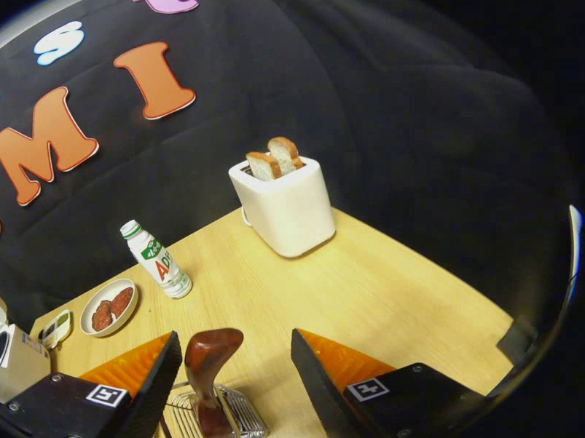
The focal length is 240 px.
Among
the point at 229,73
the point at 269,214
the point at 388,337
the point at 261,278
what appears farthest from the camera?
the point at 229,73

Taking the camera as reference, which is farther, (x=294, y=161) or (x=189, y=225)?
(x=189, y=225)

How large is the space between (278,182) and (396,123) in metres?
0.537

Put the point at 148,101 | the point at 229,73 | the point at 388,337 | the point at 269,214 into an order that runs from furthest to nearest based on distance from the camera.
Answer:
the point at 229,73 > the point at 148,101 > the point at 269,214 > the point at 388,337

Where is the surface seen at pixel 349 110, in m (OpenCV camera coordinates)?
(0.223, -0.425, 0.724)

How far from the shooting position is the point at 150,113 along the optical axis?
0.500 meters

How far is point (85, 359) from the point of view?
266 millimetres

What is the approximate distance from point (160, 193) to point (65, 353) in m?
0.617

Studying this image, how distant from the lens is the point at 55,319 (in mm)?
393

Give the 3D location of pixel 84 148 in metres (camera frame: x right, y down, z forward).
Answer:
(-0.556, -0.249, 0.431)

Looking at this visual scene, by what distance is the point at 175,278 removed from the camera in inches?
15.67

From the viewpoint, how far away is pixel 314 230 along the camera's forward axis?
396 mm

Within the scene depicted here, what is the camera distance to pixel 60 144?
378 millimetres

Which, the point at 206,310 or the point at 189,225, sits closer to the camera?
the point at 206,310

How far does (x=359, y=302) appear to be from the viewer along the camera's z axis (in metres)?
0.300

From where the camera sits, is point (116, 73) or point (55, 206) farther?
point (55, 206)

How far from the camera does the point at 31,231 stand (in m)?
0.402

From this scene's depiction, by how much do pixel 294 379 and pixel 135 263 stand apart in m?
0.711

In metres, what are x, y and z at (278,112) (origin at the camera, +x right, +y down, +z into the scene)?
(-0.023, -0.385, 0.678)

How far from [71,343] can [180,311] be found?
392mm

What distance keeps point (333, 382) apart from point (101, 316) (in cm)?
57.8

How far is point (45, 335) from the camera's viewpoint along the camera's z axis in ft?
1.068

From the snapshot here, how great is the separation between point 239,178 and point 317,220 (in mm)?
164
